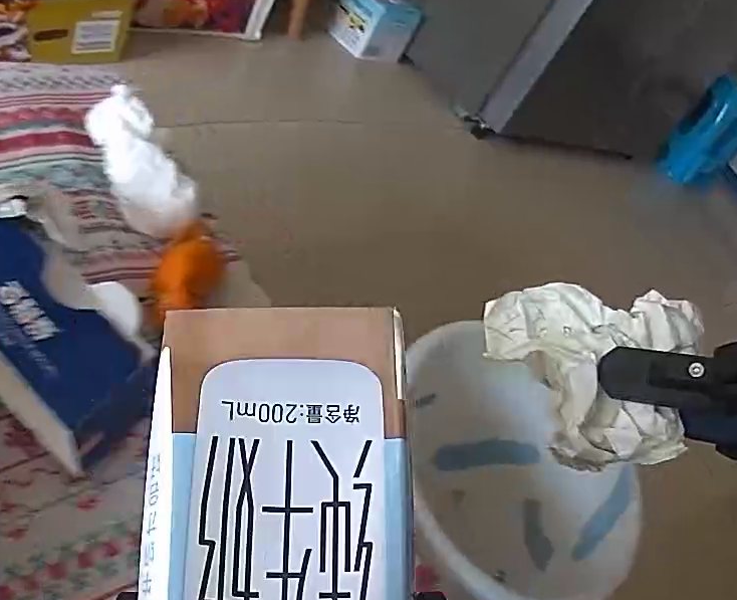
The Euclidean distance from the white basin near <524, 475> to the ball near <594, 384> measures 30.1 centimetres.
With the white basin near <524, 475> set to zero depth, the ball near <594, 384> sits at -27.5 centimetres.
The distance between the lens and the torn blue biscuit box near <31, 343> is 20.8 centimetres.
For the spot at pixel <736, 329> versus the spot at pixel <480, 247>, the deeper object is the spot at pixel <736, 329>.
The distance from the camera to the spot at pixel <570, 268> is 120.5 centimetres.
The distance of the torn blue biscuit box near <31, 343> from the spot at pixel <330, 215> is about 74.8 centimetres.
